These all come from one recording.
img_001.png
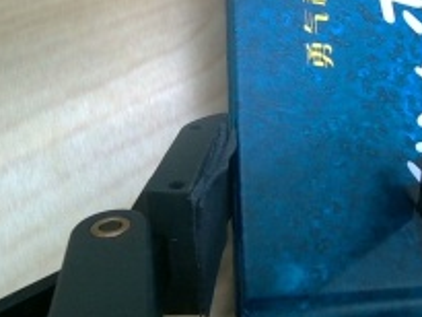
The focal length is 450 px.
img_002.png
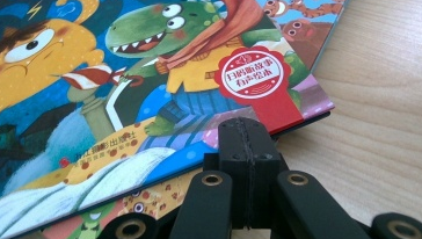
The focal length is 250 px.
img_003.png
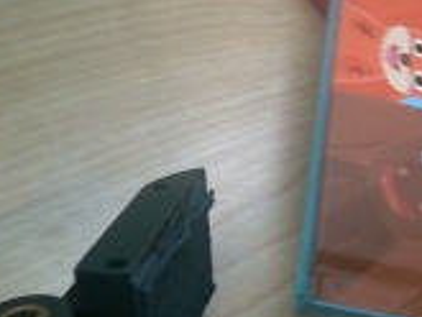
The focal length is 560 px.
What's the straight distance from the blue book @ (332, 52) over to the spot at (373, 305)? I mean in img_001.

approx 6.0 cm

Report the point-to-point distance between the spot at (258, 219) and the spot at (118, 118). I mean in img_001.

5.3 cm or so.

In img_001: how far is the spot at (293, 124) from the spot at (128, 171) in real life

I'd say 4.7 cm.

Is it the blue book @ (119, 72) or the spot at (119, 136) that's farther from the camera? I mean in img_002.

Looks like the blue book @ (119, 72).

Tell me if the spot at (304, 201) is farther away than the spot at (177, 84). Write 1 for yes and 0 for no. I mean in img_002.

0

